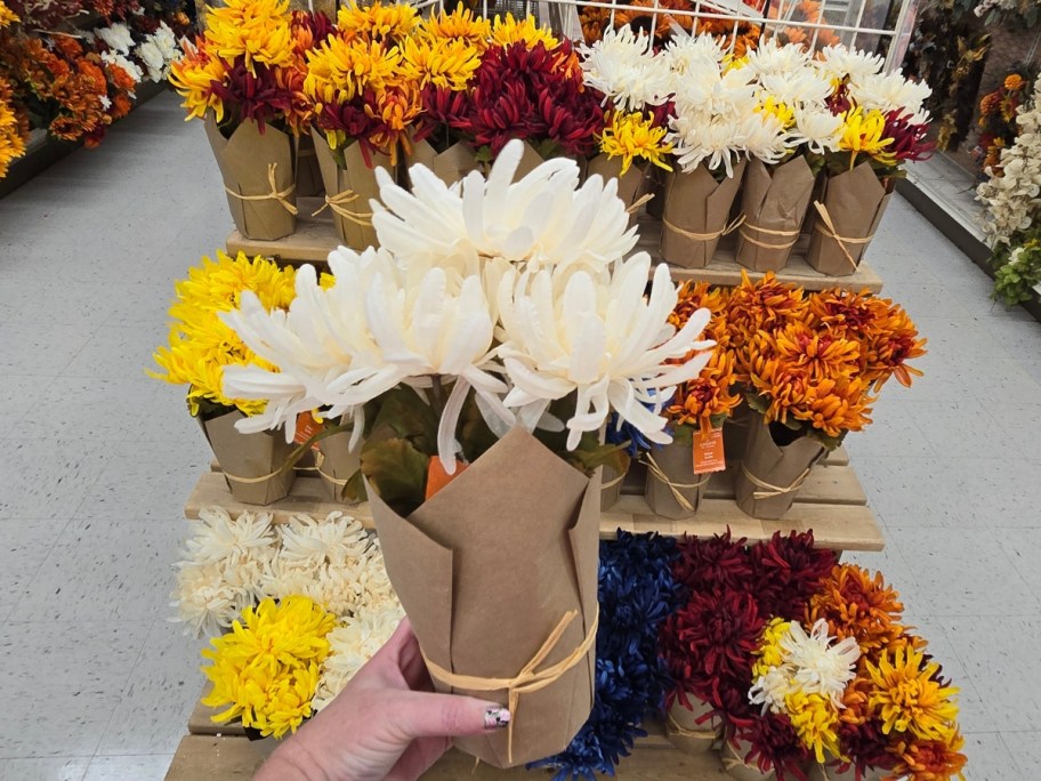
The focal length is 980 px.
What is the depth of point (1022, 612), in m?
1.245
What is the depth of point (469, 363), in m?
0.445
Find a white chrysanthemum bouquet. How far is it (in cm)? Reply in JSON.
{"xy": [486, 416], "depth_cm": 47.4}
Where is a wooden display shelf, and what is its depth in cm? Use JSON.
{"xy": [630, 512], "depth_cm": 97.9}
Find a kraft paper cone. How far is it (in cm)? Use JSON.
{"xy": [503, 586], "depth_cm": 52.5}
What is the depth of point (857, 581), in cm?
87.5
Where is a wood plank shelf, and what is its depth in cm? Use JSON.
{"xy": [716, 271], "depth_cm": 100.1}
